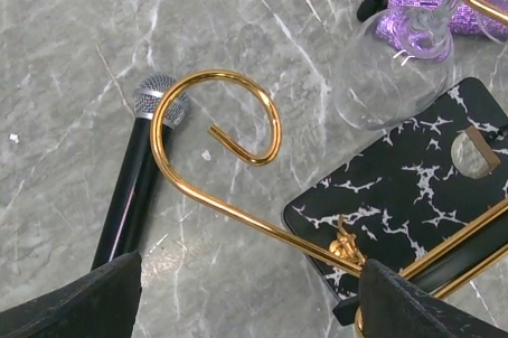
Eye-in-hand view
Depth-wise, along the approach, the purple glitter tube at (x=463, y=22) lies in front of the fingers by 376 mm.
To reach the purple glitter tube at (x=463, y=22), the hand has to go right.
